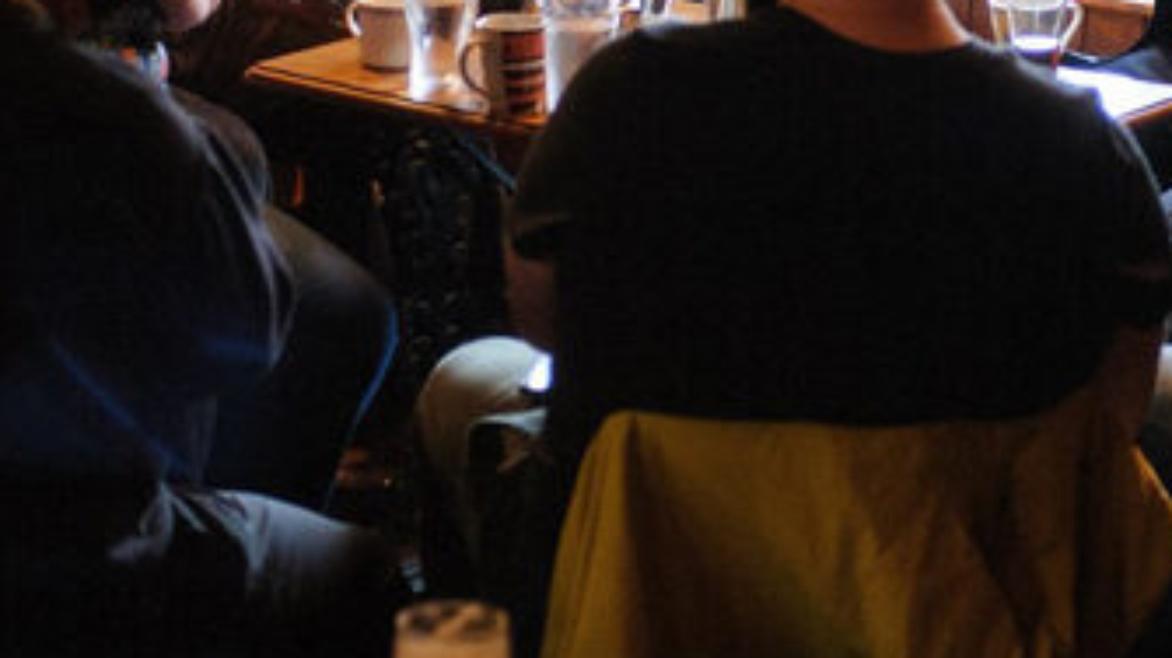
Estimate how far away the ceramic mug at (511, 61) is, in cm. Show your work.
Edge pixels: (508, 12), (508, 122)
True size ≈ 12.3 cm
Size in the image = 122 - 12 = 110 px
Focal length ≈ 3140 px
Depth = focal length * true size / size in the image = 3140 * 12.3 / 110 = 351.1 cm
